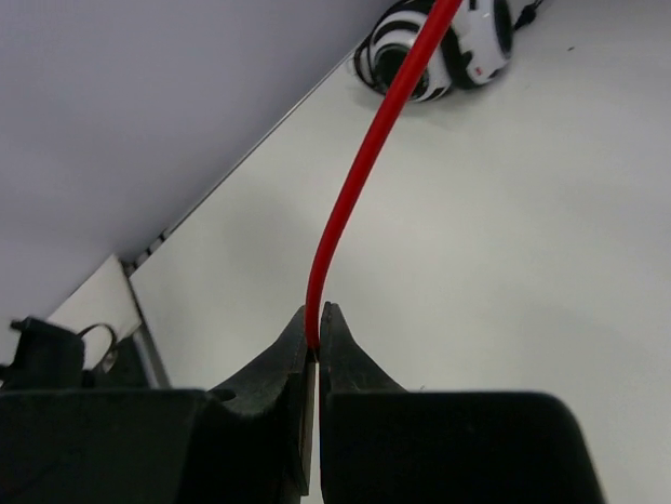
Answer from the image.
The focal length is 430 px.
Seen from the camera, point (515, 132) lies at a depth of 401 millimeters.
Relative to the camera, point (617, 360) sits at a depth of 265 millimeters.
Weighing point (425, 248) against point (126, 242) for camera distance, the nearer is point (425, 248).
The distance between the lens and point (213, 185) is 679 millimeters.
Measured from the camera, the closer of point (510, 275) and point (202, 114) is point (510, 275).
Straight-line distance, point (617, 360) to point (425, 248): 170 millimeters.
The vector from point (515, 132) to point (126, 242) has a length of 573 millimeters.
